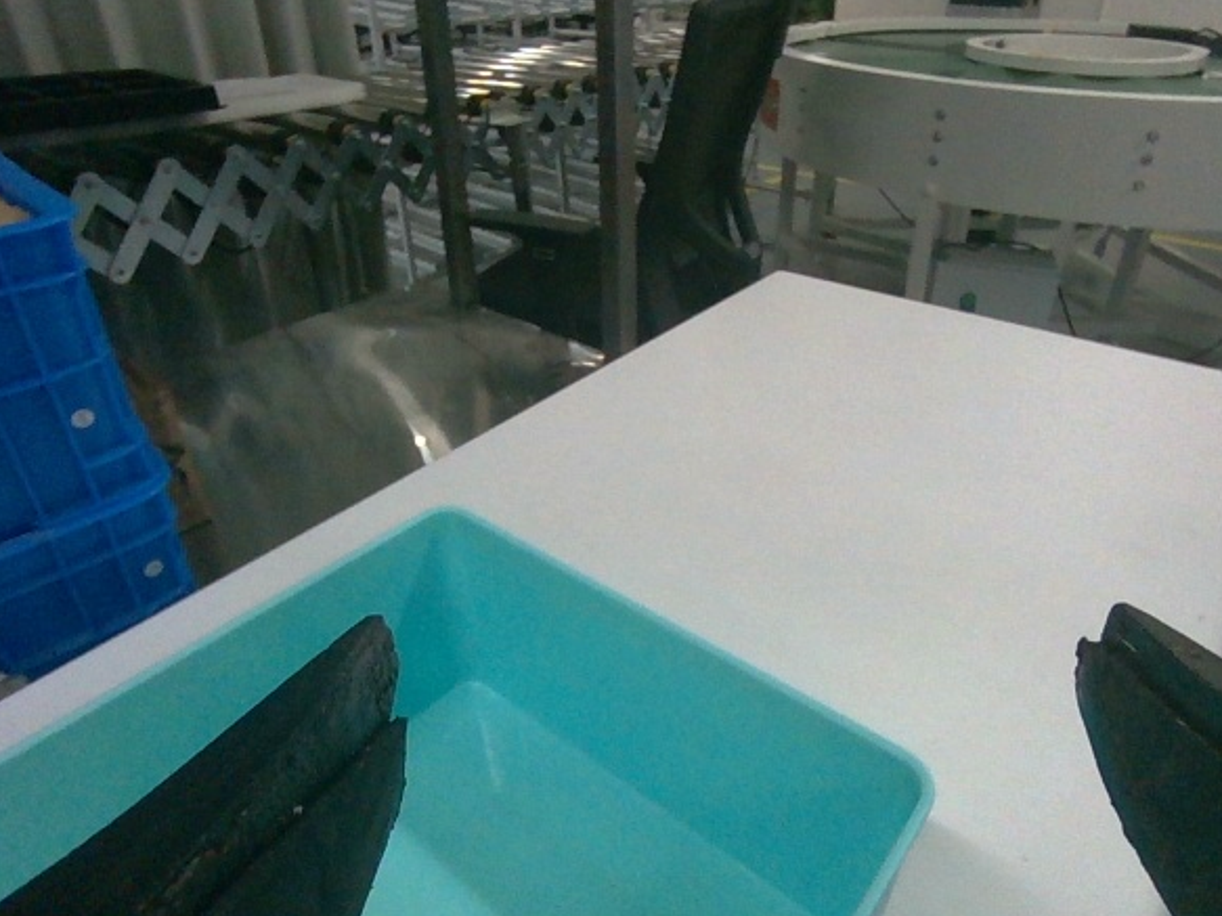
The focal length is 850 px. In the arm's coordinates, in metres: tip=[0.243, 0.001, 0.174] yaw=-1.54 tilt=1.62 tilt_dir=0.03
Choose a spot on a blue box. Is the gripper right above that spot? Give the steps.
Blue box: at (678, 690)
Spot straight below the gripper: below the picture
Error right in the picture ~ -0.006 m
Error up in the picture ~ 0.158 m
Picture right, in the arm's axes = (cos(yaw), sin(yaw)) = (cos(-1.54), sin(-1.54)) = (0.031, -1.000)
Picture up, in the arm's axes = (-sin(yaw), cos(yaw)) = (1.000, 0.031)
Move = error right * picture right + error up * picture up = -0.006 * (0.031, -1.000) + 0.158 * (1.000, 0.031) = (0.158, 0.011) m
Goal = tip + move = (0.243, 0.001) + (0.158, 0.011) = (0.401, 0.012) m
Length of the move = sqrt(0.158**2 + 0.011**2) = 0.158 m
Lined up (within 0.02 m)? 0.158 >= 0.02, so no
